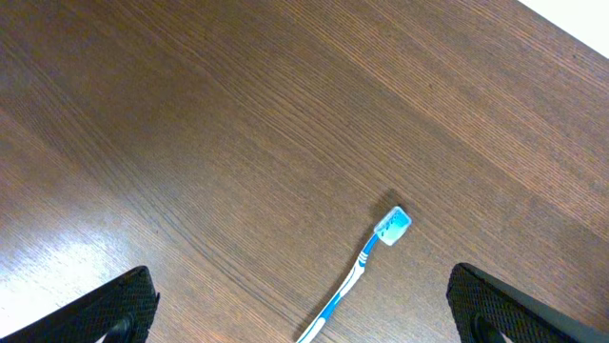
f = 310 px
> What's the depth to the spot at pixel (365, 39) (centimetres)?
It's 33.2 cm away.
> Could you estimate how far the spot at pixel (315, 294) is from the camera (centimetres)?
Somewhere near 33.5 cm.
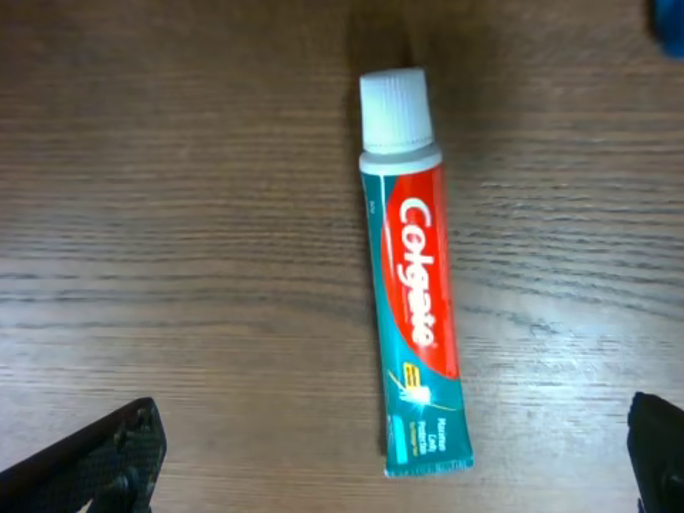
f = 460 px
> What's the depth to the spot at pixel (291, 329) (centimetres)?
It's 16.4 cm away.
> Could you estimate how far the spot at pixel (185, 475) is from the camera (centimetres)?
Somewhere near 20.2 cm.
